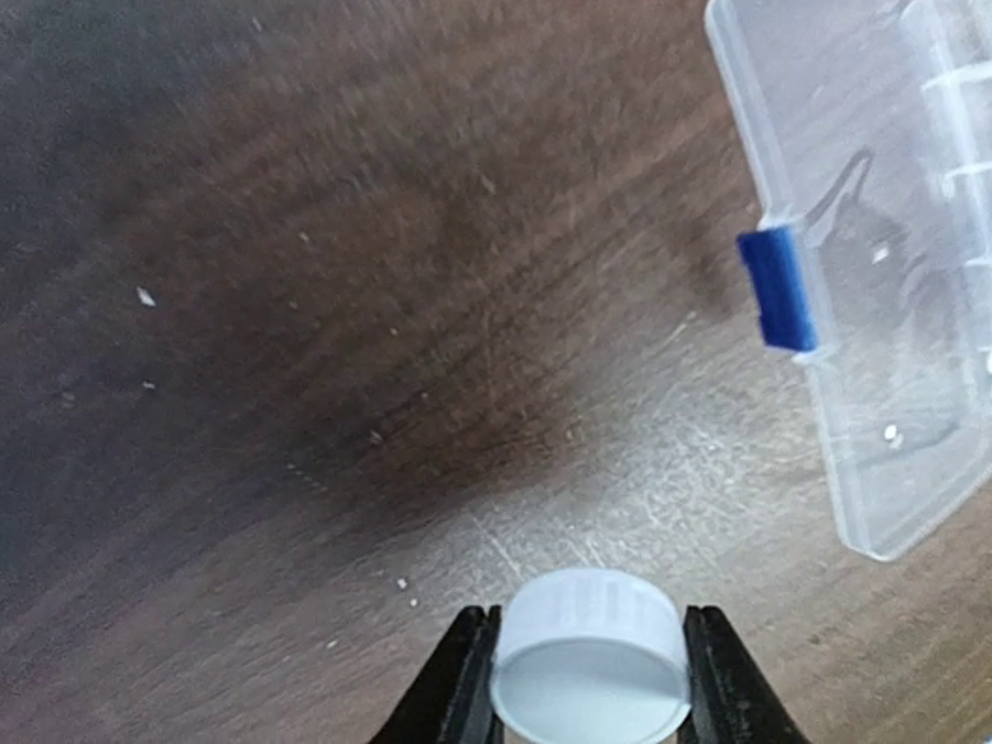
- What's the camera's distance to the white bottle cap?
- Approx. 2.9 inches.
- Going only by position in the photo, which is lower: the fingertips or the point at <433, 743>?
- The point at <433, 743>.
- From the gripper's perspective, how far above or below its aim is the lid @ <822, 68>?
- Up 3.3 inches.
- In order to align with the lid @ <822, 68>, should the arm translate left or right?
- Right.
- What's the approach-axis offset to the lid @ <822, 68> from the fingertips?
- Approx. 3.6 inches.
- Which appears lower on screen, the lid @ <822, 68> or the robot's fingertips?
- The robot's fingertips.
